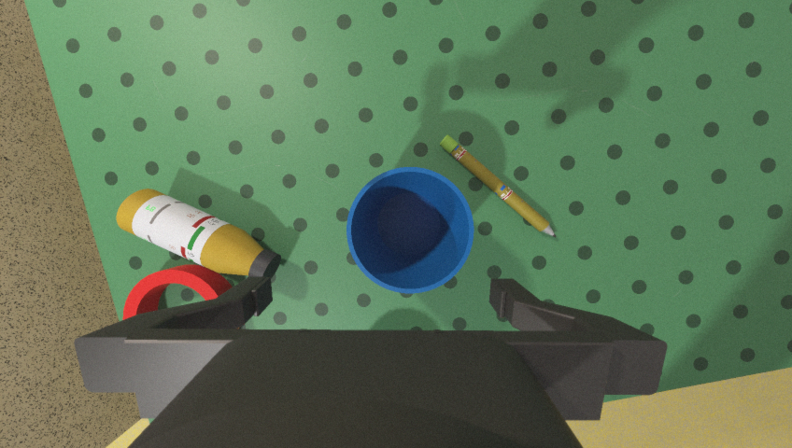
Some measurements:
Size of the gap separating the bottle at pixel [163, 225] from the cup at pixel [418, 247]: 84 millimetres
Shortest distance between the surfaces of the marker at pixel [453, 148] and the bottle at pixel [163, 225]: 183 millimetres
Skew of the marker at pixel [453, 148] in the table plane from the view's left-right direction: 41°
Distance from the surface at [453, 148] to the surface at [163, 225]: 262 millimetres
